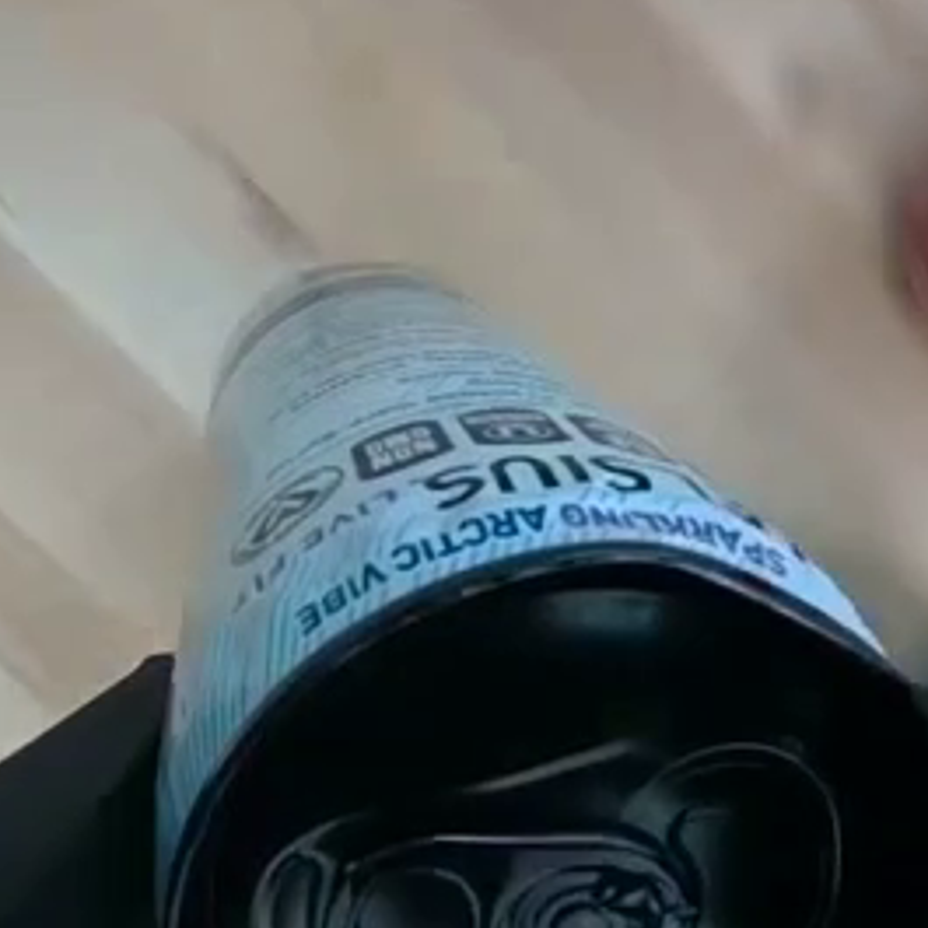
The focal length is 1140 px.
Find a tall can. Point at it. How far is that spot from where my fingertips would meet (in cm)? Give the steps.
Where the fingertips would meet: at (539, 717), depth ~ 10.9 cm
Tall can: at (555, 814), depth ~ 7.7 cm
Ahead = object depth - fingertip depth = 7.7 - 10.9 = -3.2 cm
Right of the fingertips ~ -0.2 cm
Down from the fingertips ~ 0.1 cm
Distance = sqrt(ahead**2 + right**2 + down**2) = sqrt((-3.2)**2 + (-0.2)**2 + 0.1**2) = 3.2 cm
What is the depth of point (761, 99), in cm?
24.7
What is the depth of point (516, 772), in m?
0.076
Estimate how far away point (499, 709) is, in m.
0.075
